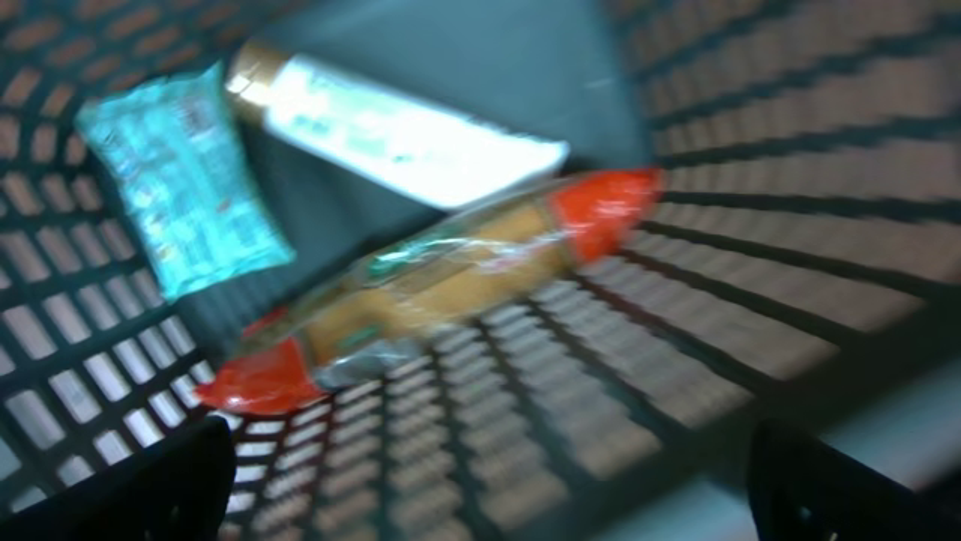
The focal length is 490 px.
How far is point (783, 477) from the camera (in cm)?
7.5
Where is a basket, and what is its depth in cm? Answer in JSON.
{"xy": [769, 307], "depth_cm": 19.3}
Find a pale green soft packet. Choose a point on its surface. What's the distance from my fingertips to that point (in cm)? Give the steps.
Where the fingertips would meet: at (478, 445), depth ≈ 9.5 cm
Pale green soft packet: at (158, 129), depth ≈ 29.5 cm
Forward = object depth - fingertip depth = 29.5 - 9.5 = 20.0 cm
Right of the fingertips ≈ -19.8 cm
Down from the fingertips ≈ -12.1 cm
Distance = √(forward² + right² + down²) = √(20.0² + (-19.8)² + (-12.1)²) = 30.6 cm
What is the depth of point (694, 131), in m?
0.31
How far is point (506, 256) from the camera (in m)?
0.32
